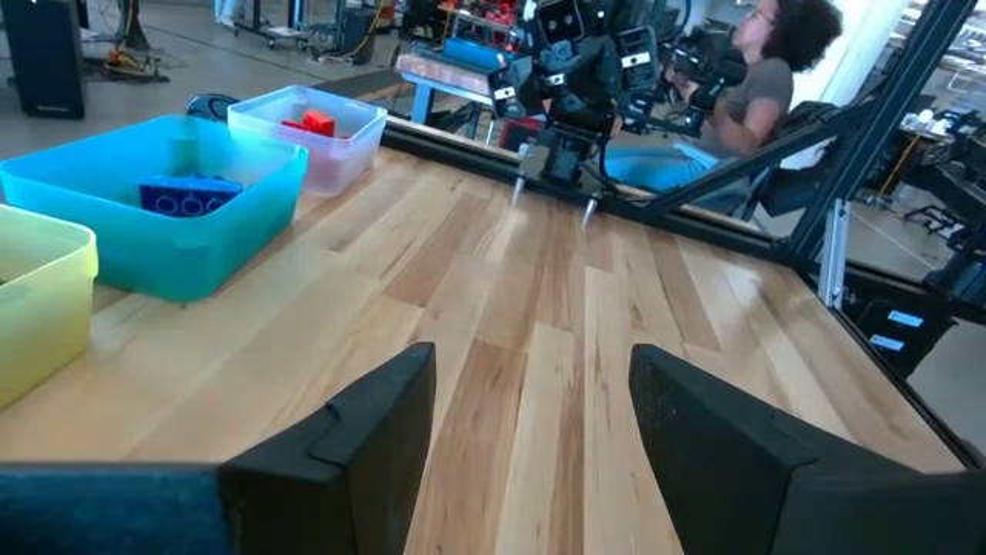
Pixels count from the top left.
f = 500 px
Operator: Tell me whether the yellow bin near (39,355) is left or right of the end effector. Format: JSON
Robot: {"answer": "left"}
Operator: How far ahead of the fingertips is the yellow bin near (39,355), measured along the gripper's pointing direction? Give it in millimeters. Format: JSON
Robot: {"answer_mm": 117}
